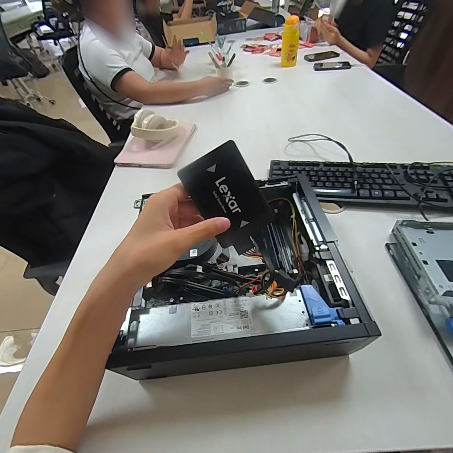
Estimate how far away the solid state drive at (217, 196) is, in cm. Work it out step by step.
Edge pixels: (200, 157), (253, 246)
Physical size ≈ 11.5 cm
Size in the image = √((253 − 200)² + (246 − 157)²) = 104 px
Focal length ≈ 230 px
Distance from the camera = focal length × physical size / size in the image = 230 × 11.5 / 104 = 25.4 cm
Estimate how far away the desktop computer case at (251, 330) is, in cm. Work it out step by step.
Edge pixels: (119, 333), (381, 333)
Physical size ≈ 43.3 cm
Size in the image = 381 − 119 = 262 px
Distance from the camera = focal length × physical size / size in the image = 230 × 43.3 / 262 = 38.0 cm
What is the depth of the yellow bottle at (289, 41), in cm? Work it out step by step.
Edge pixels: (292, 15), (288, 67)
Physical size ≈ 24.3 cm
Size in the image = √((292 − 288)² + (67 − 15)²) = 52 px
Distance from the camera = focal length × physical size / size in the image = 230 × 24.3 / 52 = 107.5 cm
